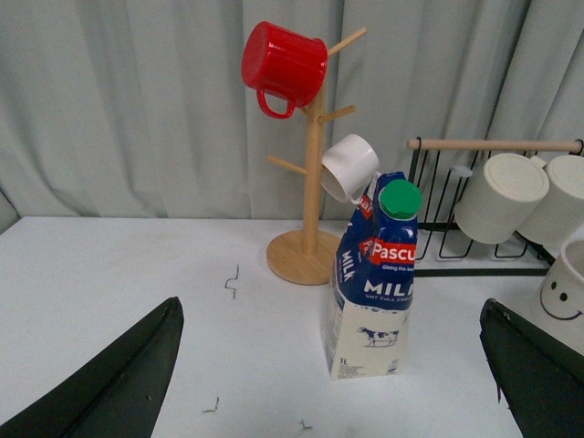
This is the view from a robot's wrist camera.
### Find the depth of the spot at (440, 387).
~14.5 inches.

### Find the depth of the spot at (371, 14).
~17.1 inches.

### Find the depth of the spot at (411, 393).
~14.2 inches.

